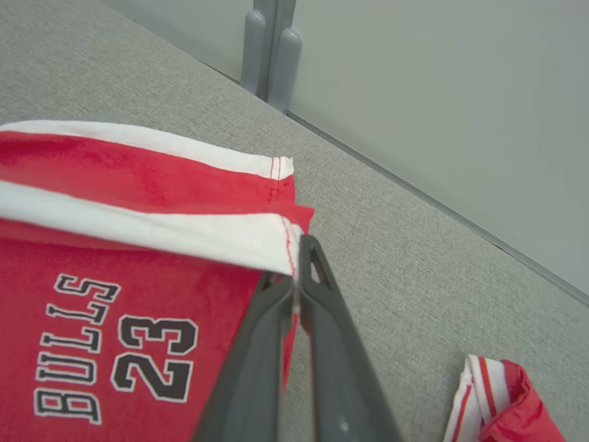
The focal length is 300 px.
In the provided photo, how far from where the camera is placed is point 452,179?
559 mm

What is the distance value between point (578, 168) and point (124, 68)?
582mm

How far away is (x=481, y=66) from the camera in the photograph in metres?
0.399

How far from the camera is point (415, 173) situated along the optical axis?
1.929 feet

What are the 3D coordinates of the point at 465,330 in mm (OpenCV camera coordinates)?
(117, 75, 212)

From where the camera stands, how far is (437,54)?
41.4cm

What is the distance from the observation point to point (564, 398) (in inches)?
8.39

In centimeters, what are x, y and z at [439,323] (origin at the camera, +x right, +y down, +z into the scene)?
(9.8, 6.9, 20.8)

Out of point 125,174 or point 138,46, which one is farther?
point 138,46

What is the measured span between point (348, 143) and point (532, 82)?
0.297 m

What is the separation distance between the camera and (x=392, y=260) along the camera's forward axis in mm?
221

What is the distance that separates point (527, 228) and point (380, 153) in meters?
0.295

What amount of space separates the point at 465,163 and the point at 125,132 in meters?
0.517

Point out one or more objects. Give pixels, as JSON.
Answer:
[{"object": "red garment", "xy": [15, 257]}]

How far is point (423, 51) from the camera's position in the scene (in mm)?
419

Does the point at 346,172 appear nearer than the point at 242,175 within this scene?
No

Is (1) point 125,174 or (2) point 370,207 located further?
(2) point 370,207

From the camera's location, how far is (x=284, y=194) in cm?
21.1
